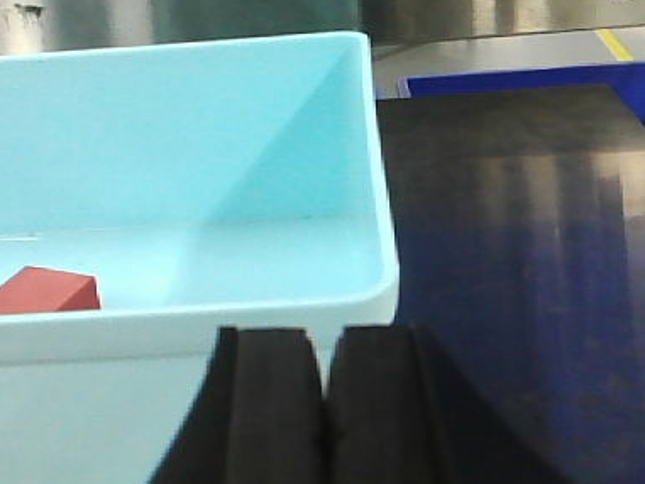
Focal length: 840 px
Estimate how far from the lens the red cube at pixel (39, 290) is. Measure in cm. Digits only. 34.5
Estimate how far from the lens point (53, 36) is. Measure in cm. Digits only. 58.2
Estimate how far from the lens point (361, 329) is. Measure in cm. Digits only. 11.8
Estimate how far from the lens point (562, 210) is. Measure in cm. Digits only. 45.0
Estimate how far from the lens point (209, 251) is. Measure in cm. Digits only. 43.3
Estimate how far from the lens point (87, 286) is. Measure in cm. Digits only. 34.7
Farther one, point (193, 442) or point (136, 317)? point (136, 317)
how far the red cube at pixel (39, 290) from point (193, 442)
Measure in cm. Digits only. 27.1
